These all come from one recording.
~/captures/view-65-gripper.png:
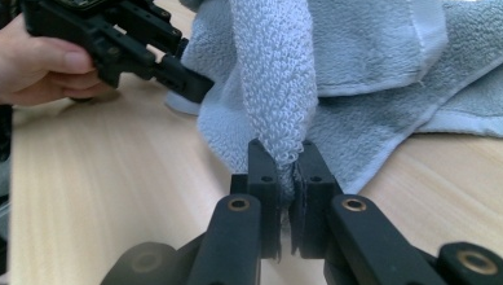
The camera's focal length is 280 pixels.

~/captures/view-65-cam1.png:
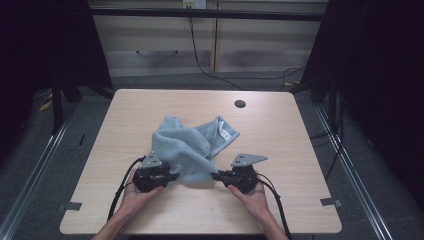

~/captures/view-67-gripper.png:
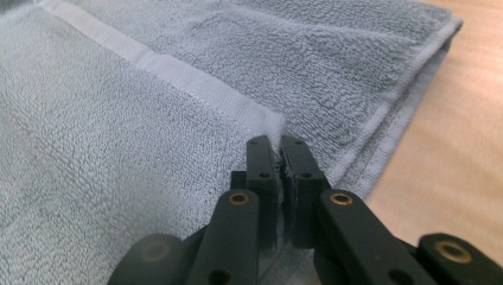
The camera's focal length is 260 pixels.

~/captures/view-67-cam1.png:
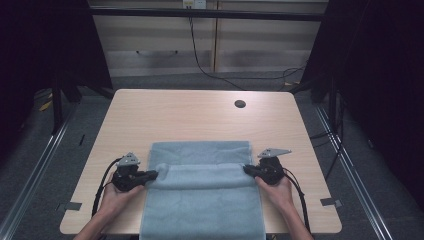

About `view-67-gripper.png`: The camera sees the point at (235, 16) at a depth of 18.4 centimetres.
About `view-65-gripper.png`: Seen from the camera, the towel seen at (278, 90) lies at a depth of 10.4 centimetres.
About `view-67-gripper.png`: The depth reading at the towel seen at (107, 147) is 13.9 centimetres.
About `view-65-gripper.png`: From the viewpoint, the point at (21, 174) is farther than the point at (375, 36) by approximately 7.9 centimetres.
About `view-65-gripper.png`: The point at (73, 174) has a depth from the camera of 22.2 centimetres.
